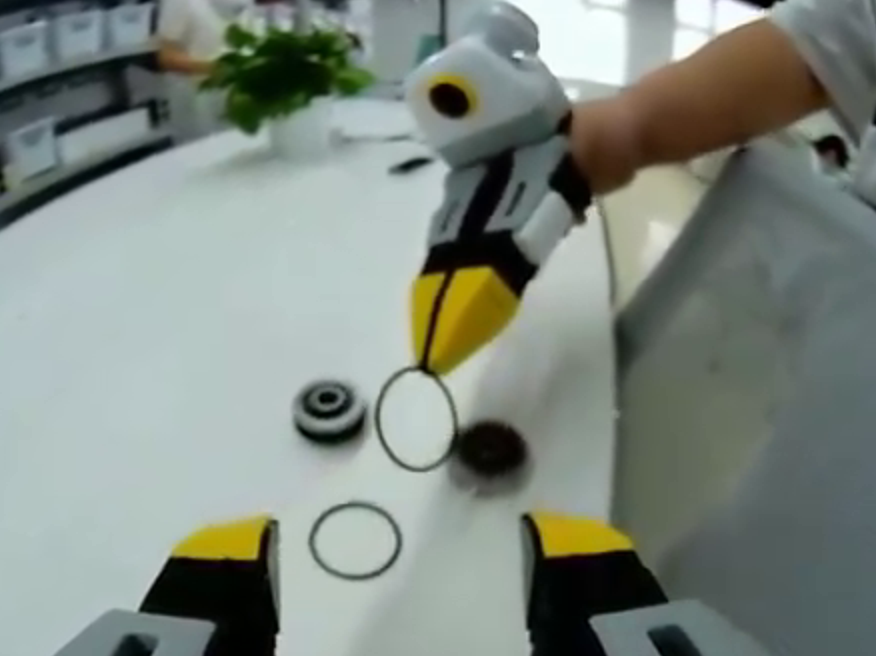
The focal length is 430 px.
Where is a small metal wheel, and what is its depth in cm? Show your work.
Position in the image: (329, 413)
Opposite edges: (293, 412), (365, 412)
Size in pixels = 365 - 293 = 72 px
True size ≈ 4.1 cm
Depth = focal length * true size / size in pixels = 430 * 4.1 / 72 = 24.5 cm
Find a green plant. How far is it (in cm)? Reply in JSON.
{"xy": [271, 73], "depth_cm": 70.0}
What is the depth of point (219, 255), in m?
0.45
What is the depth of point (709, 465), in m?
0.19
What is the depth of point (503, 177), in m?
0.22
